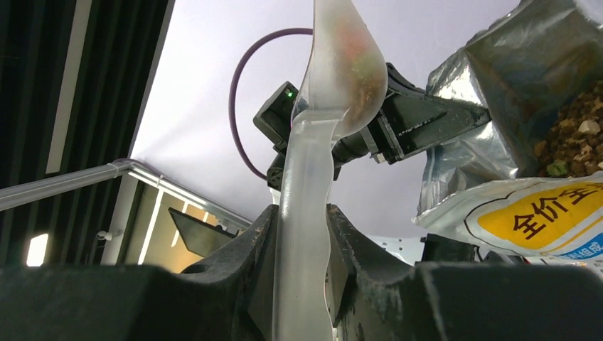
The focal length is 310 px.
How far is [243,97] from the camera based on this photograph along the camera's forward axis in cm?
80.6

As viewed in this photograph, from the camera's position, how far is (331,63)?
146mm

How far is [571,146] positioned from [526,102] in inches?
2.18

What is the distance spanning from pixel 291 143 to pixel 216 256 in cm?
6.9

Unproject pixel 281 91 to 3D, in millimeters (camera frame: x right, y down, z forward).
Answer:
(-26, -91, 339)

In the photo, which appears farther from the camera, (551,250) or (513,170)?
(513,170)

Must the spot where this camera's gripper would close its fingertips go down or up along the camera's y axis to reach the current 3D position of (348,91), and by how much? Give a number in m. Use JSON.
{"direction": "up", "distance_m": 0.059}

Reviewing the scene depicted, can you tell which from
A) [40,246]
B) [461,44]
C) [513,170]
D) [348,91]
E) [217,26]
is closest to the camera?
[348,91]

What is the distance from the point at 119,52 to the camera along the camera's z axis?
2122 millimetres

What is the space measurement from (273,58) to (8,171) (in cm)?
205.7

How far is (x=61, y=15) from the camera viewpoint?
5.756ft

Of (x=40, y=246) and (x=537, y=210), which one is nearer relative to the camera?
(x=537, y=210)

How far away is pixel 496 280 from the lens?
32 millimetres

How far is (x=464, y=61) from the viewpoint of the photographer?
0.253 meters

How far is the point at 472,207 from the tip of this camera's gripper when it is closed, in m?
0.141

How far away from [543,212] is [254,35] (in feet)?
2.370

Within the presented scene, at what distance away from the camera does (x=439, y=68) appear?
0.278 m

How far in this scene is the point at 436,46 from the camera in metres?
0.701

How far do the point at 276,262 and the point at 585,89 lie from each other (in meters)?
0.340

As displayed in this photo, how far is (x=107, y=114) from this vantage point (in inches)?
87.43

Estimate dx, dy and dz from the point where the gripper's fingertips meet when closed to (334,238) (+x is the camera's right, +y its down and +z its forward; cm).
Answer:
(1.1, 0.3, -4.5)

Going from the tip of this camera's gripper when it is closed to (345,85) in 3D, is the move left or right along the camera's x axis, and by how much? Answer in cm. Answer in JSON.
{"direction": "right", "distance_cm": 2.1}

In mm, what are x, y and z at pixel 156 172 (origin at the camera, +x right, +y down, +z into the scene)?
(-439, -5, 910)

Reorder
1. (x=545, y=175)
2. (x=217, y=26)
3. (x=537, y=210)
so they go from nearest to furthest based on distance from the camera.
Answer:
(x=537, y=210) → (x=545, y=175) → (x=217, y=26)

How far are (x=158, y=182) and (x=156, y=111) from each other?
20.4cm

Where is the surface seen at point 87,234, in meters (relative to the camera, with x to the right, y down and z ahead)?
(-1.918, 0.531, 2.685)

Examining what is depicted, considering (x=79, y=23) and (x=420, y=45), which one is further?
(x=79, y=23)
